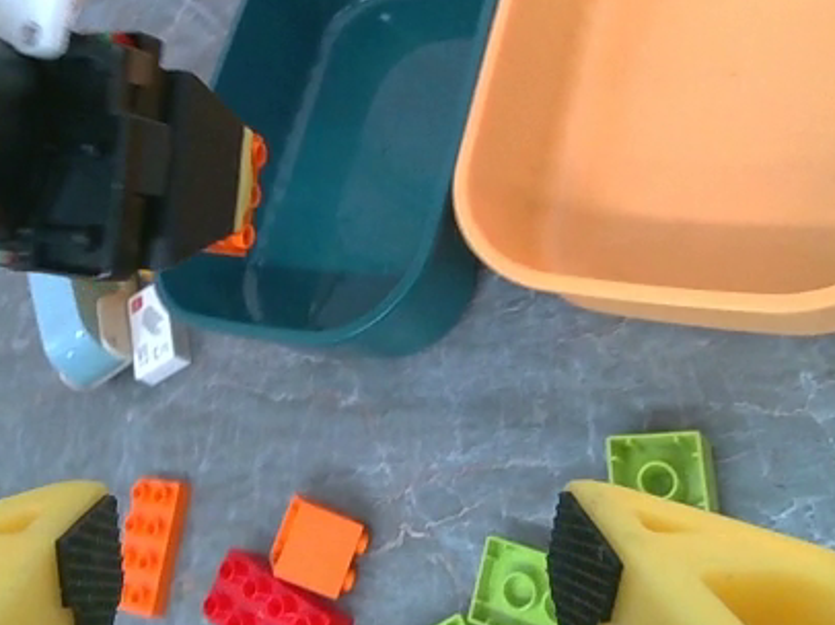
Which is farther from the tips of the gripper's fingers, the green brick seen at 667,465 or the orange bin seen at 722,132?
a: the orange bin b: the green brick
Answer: a
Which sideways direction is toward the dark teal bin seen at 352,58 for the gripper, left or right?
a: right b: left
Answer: a
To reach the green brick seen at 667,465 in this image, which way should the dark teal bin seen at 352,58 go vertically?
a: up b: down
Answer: b
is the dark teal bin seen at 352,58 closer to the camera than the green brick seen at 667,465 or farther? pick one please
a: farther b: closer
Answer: a
